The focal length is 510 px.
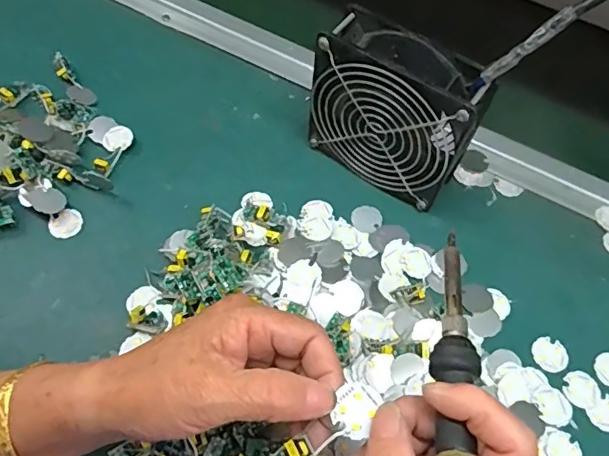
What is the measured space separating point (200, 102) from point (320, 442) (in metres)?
0.33

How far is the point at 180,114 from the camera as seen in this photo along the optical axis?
45.1cm

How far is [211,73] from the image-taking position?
48.1 centimetres

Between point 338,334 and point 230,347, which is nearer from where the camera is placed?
point 230,347

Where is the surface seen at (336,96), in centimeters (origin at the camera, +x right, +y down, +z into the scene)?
(2.3, -9.6, 37.1)

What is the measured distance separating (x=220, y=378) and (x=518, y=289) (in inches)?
9.99

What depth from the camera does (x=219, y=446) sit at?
11.93 inches

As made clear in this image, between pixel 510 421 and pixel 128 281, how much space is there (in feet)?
0.89

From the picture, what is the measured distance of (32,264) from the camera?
1.222 ft

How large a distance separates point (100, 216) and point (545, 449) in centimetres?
35.4

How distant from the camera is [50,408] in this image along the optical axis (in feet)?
0.79

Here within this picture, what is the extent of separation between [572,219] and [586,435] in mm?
168

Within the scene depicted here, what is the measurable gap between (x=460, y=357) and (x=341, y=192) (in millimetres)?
211

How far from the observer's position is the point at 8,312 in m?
0.36

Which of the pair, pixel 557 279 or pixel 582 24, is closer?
pixel 557 279

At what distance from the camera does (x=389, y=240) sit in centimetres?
39.7

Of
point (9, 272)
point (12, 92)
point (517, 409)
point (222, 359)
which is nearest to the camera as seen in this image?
point (222, 359)

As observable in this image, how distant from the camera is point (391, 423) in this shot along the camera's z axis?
0.22 metres

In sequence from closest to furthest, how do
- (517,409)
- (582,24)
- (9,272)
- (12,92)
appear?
(517,409) → (9,272) → (12,92) → (582,24)

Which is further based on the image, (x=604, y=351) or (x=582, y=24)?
(x=582, y=24)

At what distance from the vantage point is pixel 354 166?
16.45 inches

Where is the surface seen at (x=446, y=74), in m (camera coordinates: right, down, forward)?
(0.094, -0.102, 0.338)

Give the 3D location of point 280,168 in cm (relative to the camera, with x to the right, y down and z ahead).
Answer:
(-2.0, -5.1, 43.0)
